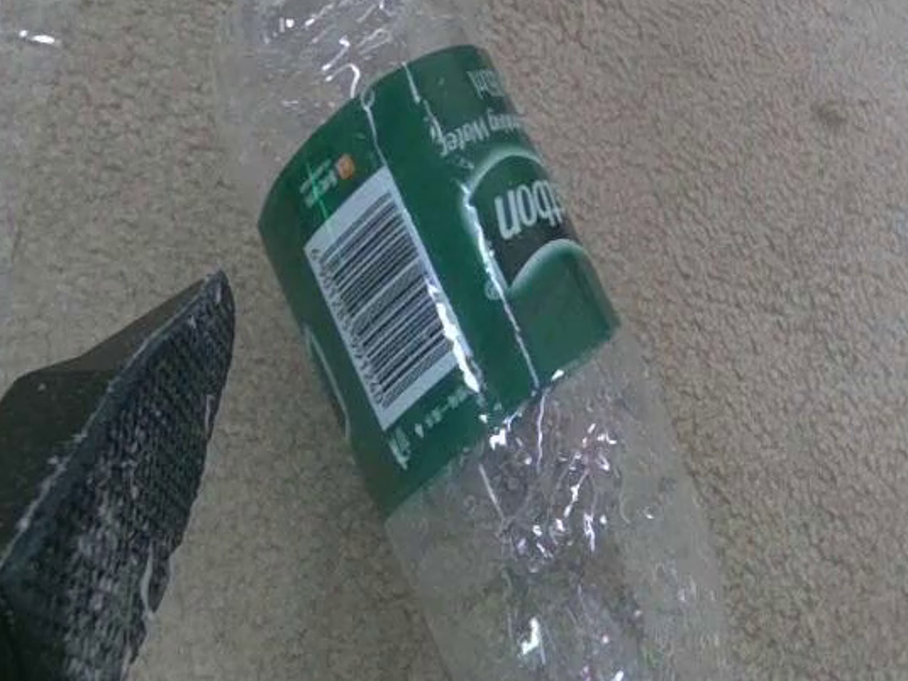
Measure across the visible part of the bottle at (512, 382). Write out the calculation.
Actual span ≈ 5.8 cm
Opposite edges: (354, 452), (627, 332)
Span in the image = √((627 - 354)² + (452 - 332)²) = 298 px
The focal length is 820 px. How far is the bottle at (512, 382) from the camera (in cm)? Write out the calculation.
Distance = focal length × actual span / span in the image = 820 × 5.8 / 298 = 16.0 cm
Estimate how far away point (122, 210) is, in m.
0.21
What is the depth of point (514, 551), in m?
0.15
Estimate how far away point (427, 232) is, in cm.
15.5
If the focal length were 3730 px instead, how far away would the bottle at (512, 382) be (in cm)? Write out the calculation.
Distance = focal length × actual span / span in the image = 3730 × 5.8 / 298 = 72.6 cm
